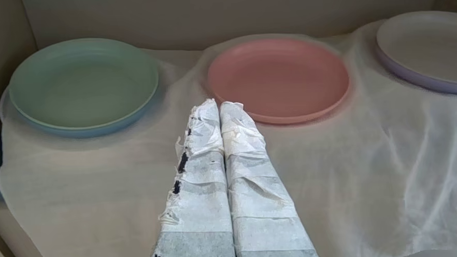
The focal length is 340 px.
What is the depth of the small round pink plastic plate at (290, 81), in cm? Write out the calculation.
Physical size: about 19.9 cm
Edges: (207, 81), (348, 81)
Size in the image = 348 - 207 = 141 px
Depth = focal length * physical size / size in the image = 340 * 19.9 / 141 = 48.0 cm
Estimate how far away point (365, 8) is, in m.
0.656
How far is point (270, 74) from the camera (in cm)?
51.3
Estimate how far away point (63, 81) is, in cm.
48.6
